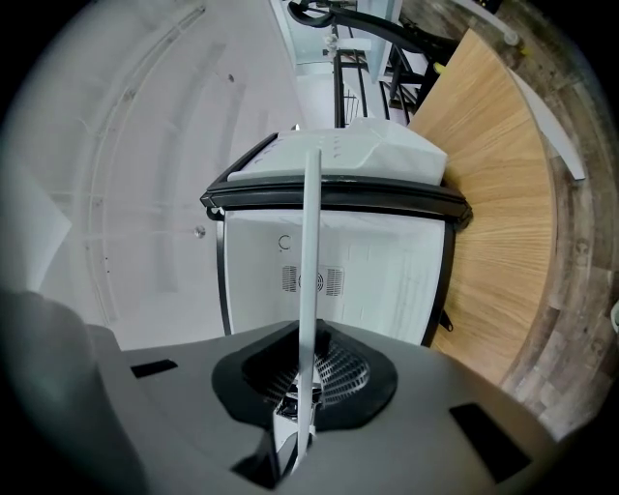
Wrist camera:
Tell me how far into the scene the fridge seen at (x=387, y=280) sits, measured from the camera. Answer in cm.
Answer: Roughly 41.2 centimeters from the viewpoint.
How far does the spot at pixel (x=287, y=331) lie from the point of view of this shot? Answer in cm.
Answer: I'd estimate 8.5 centimeters.
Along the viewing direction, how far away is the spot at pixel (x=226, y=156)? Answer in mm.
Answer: About 2605 millimeters.
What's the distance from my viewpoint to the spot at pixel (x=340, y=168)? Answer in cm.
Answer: About 19.5 centimeters.
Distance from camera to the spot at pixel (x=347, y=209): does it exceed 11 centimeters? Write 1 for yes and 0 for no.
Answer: 1
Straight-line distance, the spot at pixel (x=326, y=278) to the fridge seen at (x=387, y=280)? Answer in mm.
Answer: It comes to 190 millimeters.
